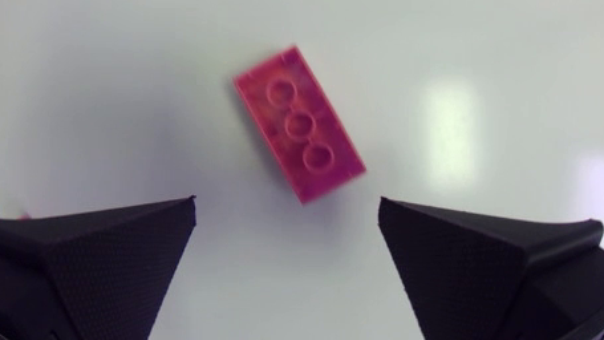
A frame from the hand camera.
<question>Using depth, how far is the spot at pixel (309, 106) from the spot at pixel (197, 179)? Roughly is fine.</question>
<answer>7 centimeters</answer>
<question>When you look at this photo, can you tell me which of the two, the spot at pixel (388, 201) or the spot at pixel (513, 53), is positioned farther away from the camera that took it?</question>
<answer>The spot at pixel (513, 53)</answer>
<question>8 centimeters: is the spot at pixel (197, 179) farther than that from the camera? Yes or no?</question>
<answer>Yes</answer>
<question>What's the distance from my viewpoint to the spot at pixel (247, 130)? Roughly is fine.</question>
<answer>15 centimeters</answer>
